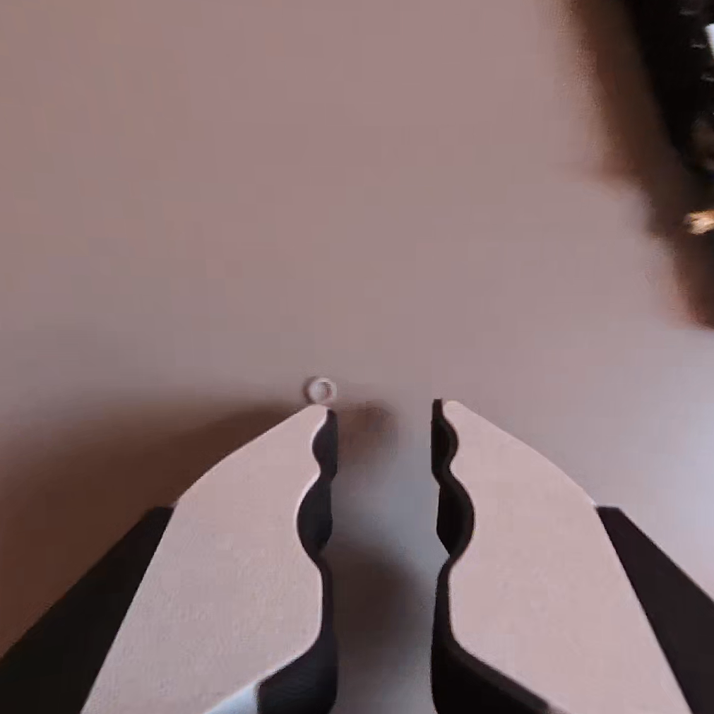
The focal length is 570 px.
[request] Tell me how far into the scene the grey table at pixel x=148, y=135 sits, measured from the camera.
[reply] 182 millimetres.
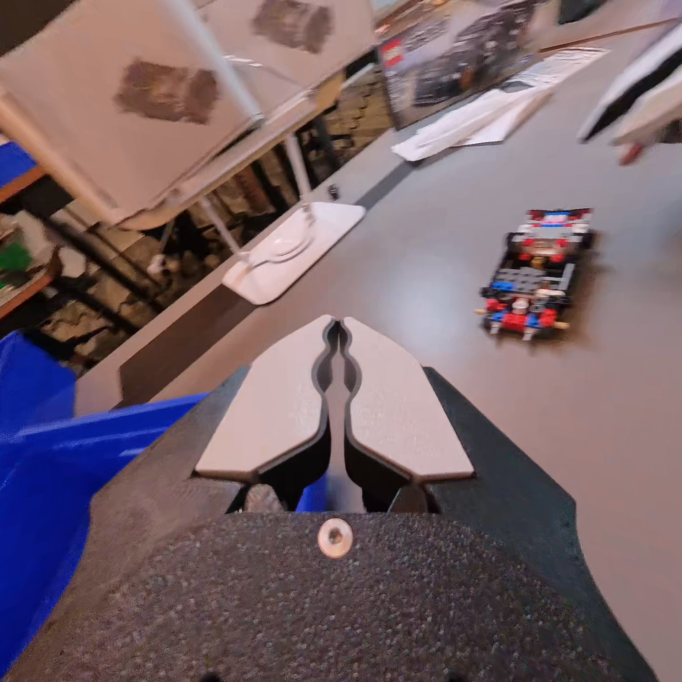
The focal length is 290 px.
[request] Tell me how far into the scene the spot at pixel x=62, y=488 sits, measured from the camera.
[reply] 283 millimetres.
